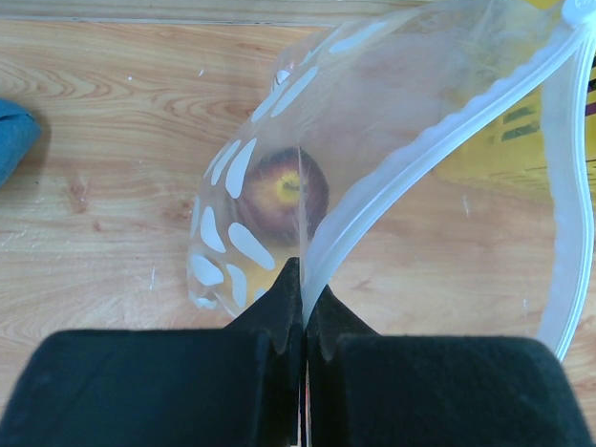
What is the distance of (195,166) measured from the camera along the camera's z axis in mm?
355

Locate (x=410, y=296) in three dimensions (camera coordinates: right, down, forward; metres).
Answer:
(0.122, 0.080, 0.403)

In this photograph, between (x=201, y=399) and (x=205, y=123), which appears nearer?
(x=201, y=399)

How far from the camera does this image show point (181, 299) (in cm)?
34.6

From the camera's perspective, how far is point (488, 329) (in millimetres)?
426

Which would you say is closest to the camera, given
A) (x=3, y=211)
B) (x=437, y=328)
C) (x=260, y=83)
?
(x=3, y=211)

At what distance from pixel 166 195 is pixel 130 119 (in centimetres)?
7.6

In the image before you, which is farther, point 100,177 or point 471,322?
point 471,322

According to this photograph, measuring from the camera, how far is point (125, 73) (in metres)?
0.344

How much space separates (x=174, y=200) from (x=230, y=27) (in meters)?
0.181

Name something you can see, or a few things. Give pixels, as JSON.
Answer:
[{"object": "zip-top bag", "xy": [376, 98]}]

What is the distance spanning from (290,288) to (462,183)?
14.61 inches

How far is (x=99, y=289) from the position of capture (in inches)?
12.96

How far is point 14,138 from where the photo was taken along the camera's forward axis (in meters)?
0.292

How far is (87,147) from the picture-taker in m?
0.333

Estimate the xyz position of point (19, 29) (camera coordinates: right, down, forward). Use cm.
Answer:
(-24.0, -16.7, 32.4)

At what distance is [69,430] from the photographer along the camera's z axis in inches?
1.16

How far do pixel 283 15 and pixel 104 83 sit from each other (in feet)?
0.592
